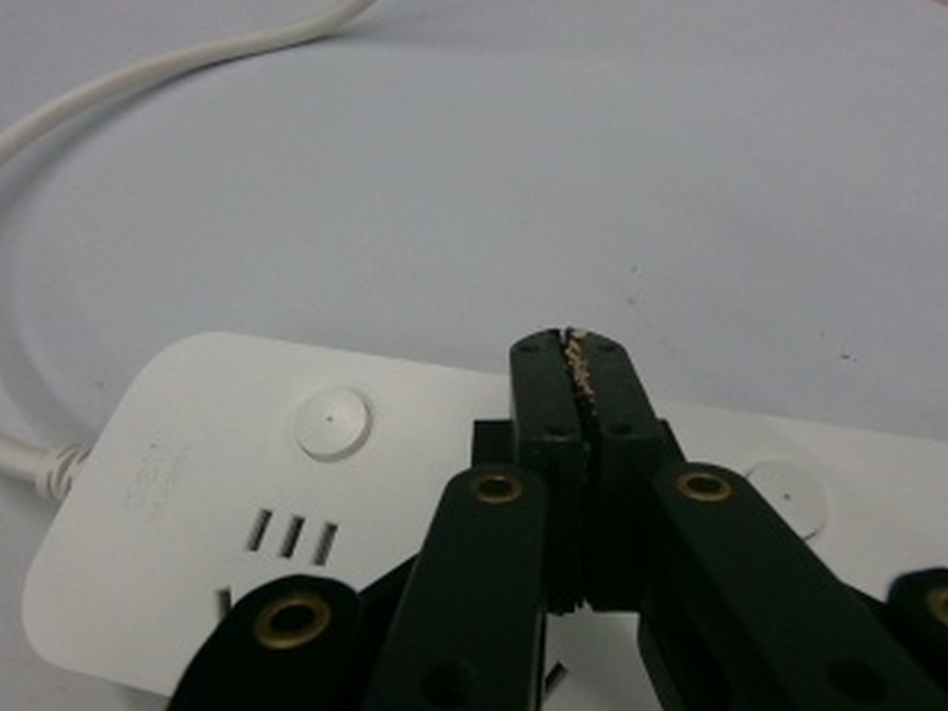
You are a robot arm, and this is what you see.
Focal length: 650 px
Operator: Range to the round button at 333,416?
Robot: About 124 mm.
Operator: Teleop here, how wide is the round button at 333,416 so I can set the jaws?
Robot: About 15 mm.
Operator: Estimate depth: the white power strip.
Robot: About 122 mm.
